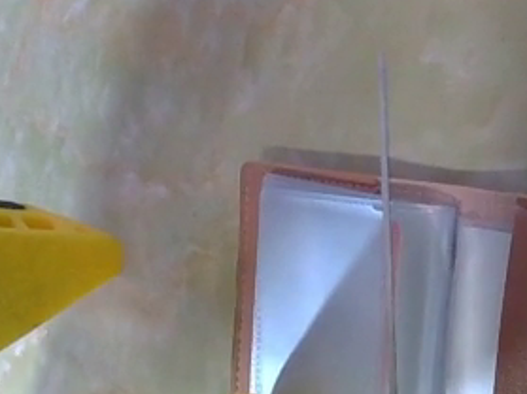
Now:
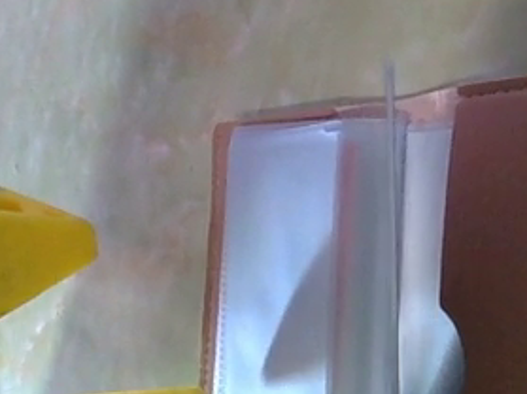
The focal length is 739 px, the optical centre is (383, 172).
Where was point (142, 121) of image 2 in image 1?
[135, 159]
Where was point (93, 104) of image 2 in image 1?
[76, 133]
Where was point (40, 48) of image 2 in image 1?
[9, 65]
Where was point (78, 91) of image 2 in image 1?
[58, 117]
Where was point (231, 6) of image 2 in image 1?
[235, 62]
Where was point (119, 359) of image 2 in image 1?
[115, 389]
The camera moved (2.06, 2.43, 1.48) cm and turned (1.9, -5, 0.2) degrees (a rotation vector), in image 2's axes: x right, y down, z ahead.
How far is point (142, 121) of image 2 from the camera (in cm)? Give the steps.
Same point in image 1: (135, 159)
Lens distortion: small
Without the rotation = (135, 159) rotated by (-1.9, 5, -0.2) degrees = (205, 184)
Parallax in x = 205 - 142 = 63 px
Pixels from centre = 205 - 383 = -178 px
Depth = (focal length · move right - pixels from centre · move ahead) / parallax = (739 · 2.06 - (-178) · 1.48) / 63 = (1522.34 - (-263.44)) / 63 = 1785.78 / 63 = 28.3 cm
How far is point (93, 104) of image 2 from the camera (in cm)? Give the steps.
Same point in image 1: (76, 133)
Lens distortion: small
Without the rotation = (76, 133) rotated by (-1.9, 5, -0.2) degrees = (149, 159)
Parallax in x = 149 - 93 = 56 px
Pixels from centre = 149 - 383 = -234 px
Depth = (focal length · move right - pixels from centre · move ahead) / parallax = (739 · 2.06 - (-234) · 1.48) / 56 = (1522.34 - (-346.32)) / 56 = 1868.66 / 56 = 33.4 cm
